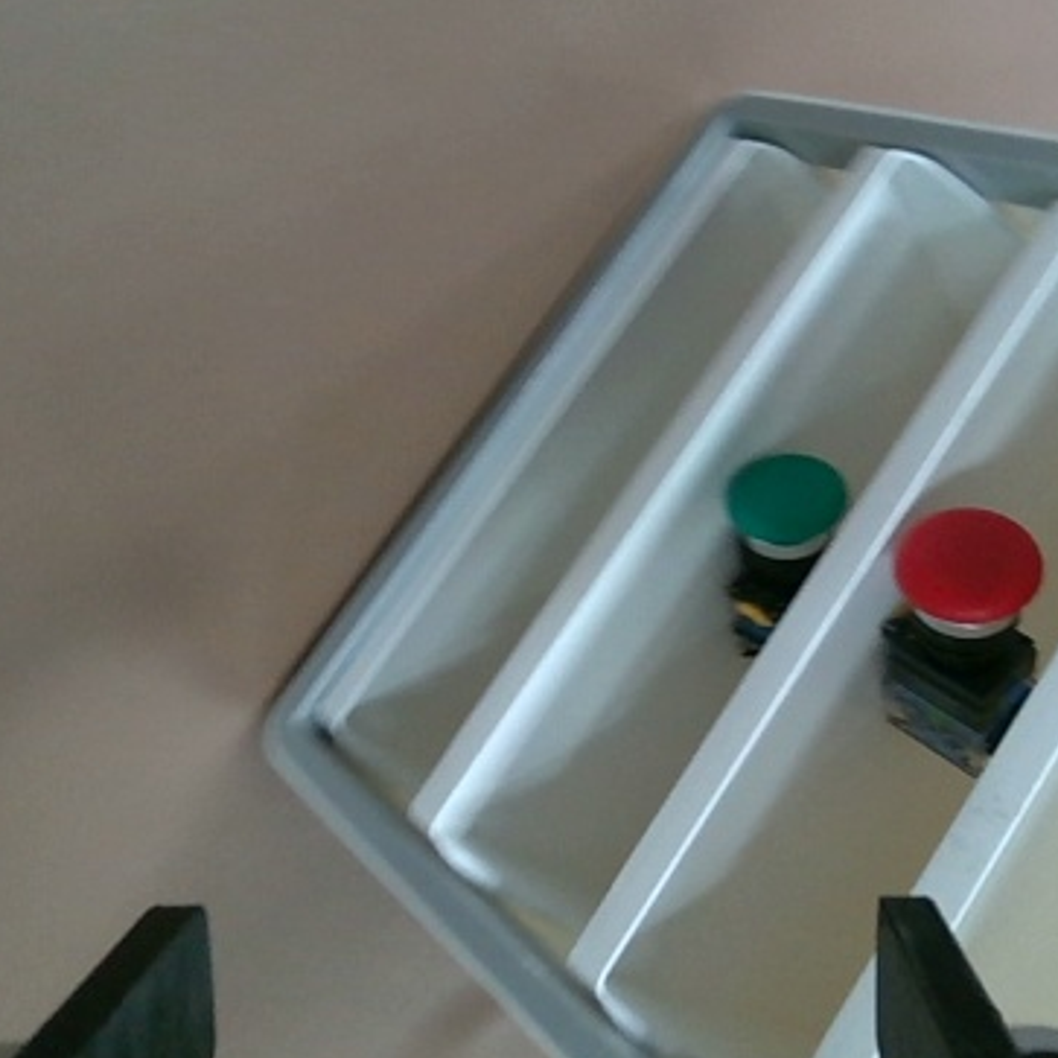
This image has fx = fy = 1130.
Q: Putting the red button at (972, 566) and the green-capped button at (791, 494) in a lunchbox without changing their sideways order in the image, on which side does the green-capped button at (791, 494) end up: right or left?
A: left
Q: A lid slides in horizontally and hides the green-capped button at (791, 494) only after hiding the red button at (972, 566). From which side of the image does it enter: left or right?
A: right
